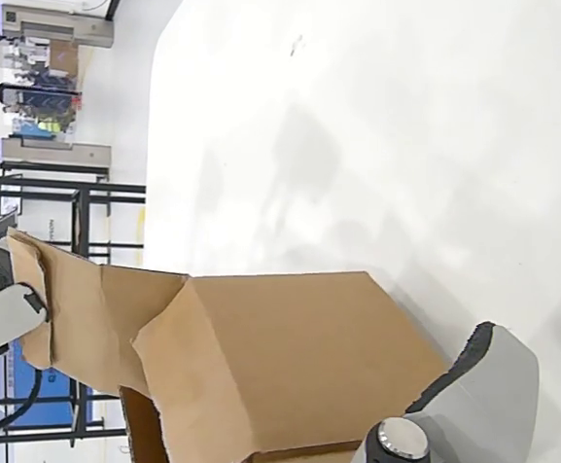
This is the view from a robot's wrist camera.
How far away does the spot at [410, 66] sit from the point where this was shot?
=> 21.7 centimeters
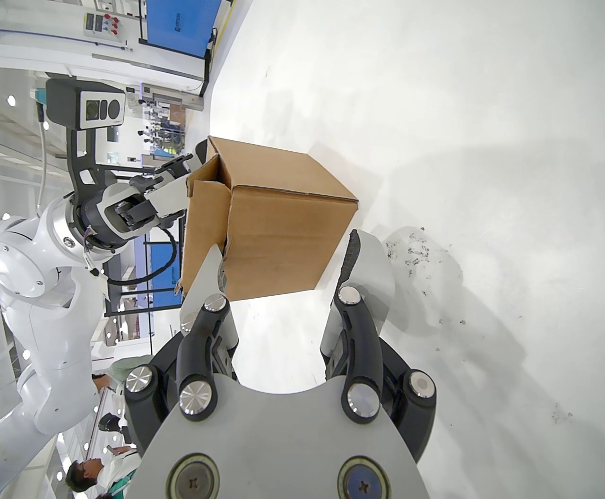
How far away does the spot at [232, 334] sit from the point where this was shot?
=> 9.0 centimeters
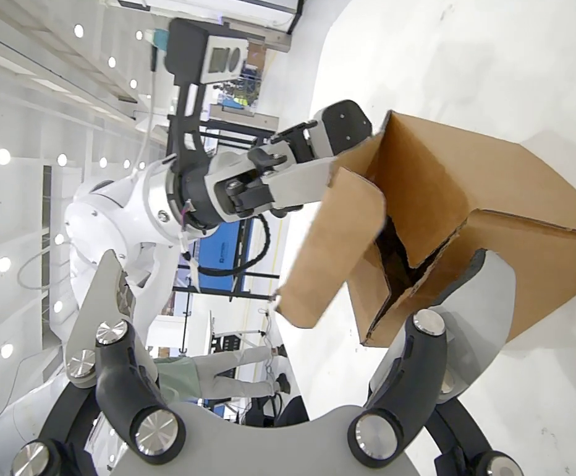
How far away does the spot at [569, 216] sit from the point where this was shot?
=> 10.8 centimeters
